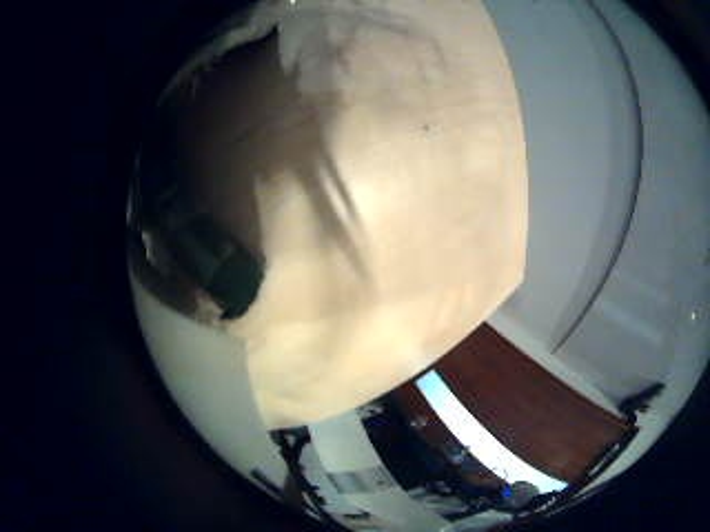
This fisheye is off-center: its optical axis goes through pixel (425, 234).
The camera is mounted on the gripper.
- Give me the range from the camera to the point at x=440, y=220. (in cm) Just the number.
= 9.4
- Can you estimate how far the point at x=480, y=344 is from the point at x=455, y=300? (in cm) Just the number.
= 146.0
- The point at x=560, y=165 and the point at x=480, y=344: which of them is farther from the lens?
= point at x=480, y=344
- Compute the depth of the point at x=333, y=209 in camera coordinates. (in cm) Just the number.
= 6.2
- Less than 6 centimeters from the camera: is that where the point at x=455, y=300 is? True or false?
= False
